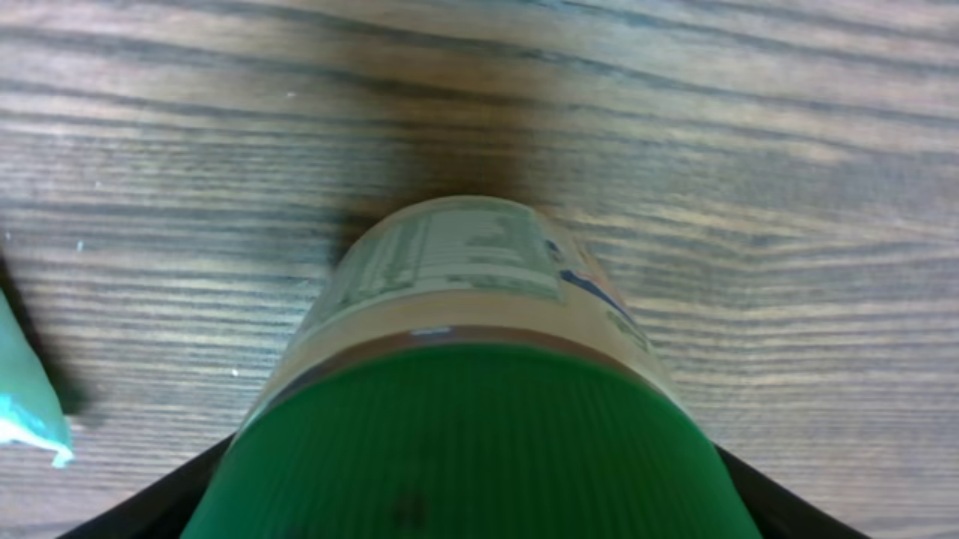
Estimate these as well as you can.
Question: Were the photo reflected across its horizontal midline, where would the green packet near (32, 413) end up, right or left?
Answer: left

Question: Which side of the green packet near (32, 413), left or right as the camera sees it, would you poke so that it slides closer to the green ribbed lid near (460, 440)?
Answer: left

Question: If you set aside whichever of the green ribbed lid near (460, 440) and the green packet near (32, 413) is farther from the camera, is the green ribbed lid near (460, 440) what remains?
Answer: yes

